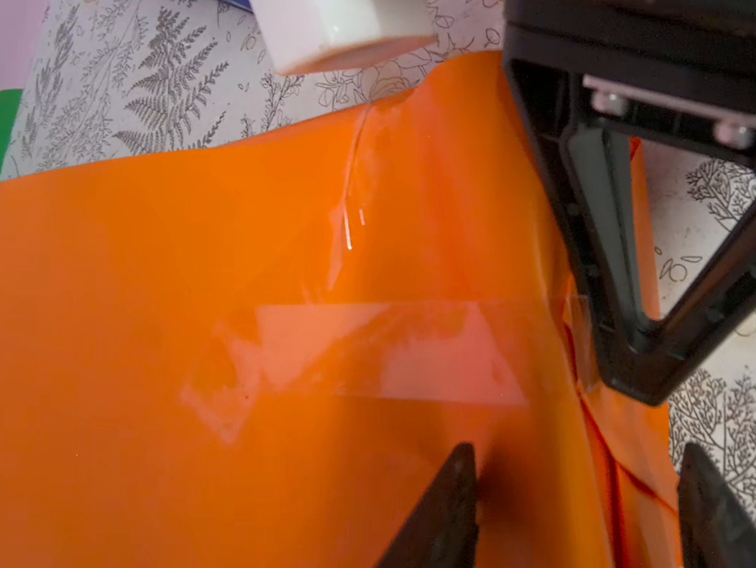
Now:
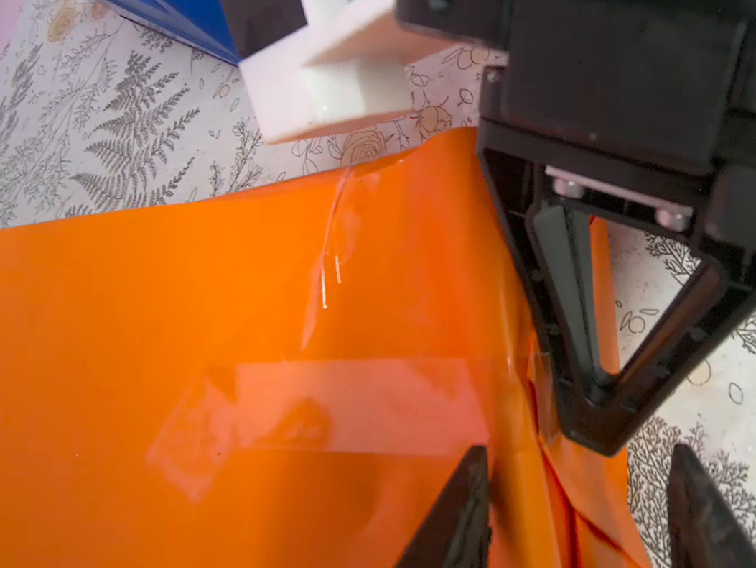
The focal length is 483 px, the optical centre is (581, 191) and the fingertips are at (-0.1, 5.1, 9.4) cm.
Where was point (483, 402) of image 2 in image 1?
[516, 349]
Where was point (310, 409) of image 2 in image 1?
[337, 352]
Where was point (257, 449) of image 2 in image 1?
[285, 392]
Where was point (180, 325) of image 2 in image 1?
[206, 269]
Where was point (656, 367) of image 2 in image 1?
[708, 311]
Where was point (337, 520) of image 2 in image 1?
[369, 467]
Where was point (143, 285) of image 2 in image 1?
[167, 229]
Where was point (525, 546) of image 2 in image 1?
[566, 495]
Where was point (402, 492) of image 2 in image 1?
[430, 438]
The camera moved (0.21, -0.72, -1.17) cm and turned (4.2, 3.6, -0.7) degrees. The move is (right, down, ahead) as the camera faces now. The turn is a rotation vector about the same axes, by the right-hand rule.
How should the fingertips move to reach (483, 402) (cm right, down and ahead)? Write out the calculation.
Same point in image 1: (516, 349)
Lens distortion: small, but non-square pixels can throw off triangulation
Depth by eye ≈ 9.9 cm
Right of the camera ≈ -2.0 cm
Down from the camera ≈ 4.0 cm
Offset = (right, down, depth) - fingertips = (-2.0, 4.0, 9.9) - (-0.1, 5.1, 9.4) = (-1.9, -1.1, 0.5) cm
Is that point where the fingertips would close? maybe
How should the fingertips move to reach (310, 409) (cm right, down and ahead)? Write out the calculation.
Same point in image 1: (337, 352)
Lens distortion: small
Corrected for the turn = (337, 352) rotated by (-4.2, -3.6, 0.7) degrees = (288, 396)
Parallax in x = 288 - 310 = -22 px
Pixels from centre = 288 - 581 = -293 px
Depth = (focal length · move right - pixels from centre · move ahead) / parallax = (483 · 0.21 - (-293) · (-1.17)) / (-22) = (101.43 - 342.81) / (-22) = -241.38 / (-22) = 11.0 cm
Right of the camera ≈ -6.2 cm
Down from the camera ≈ 4.6 cm
Offset = (right, down, depth) - fingertips = (-6.2, 4.6, 11.0) - (-0.1, 5.1, 9.4) = (-6.1, -0.5, 1.6) cm
Is that point where the fingertips would close? no
